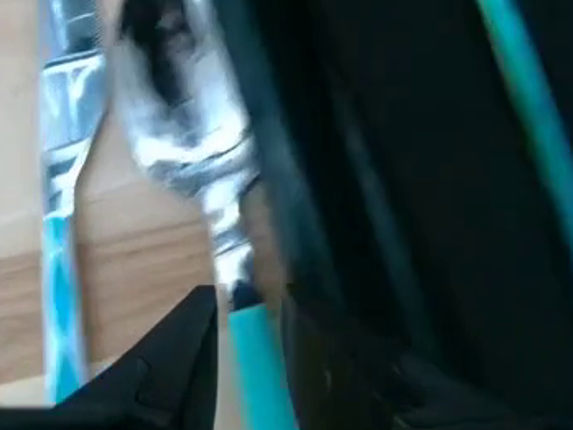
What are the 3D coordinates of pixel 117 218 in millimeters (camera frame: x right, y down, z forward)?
(-46, 1, 139)

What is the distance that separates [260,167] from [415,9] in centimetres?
5.8

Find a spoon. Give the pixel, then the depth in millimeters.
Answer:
[188, 137], 139 millimeters

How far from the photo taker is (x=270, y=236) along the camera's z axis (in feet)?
0.456

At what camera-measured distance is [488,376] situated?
0.434 feet

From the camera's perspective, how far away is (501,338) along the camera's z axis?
0.439ft

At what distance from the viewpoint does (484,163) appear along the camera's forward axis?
139 millimetres

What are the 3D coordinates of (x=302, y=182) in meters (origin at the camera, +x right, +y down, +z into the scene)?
(0.003, -0.008, 0.130)

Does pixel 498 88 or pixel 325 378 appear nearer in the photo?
pixel 325 378

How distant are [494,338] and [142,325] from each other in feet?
0.284

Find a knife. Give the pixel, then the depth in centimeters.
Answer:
(65, 162), 14.0 centimeters

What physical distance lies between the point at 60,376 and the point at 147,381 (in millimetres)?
84

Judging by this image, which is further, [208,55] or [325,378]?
[208,55]

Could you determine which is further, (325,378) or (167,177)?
(167,177)

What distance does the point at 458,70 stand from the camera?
14.1 cm

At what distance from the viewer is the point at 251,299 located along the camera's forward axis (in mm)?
136

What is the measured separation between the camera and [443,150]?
140 mm

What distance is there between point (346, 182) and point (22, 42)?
0.330ft

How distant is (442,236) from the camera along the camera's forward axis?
0.451 ft
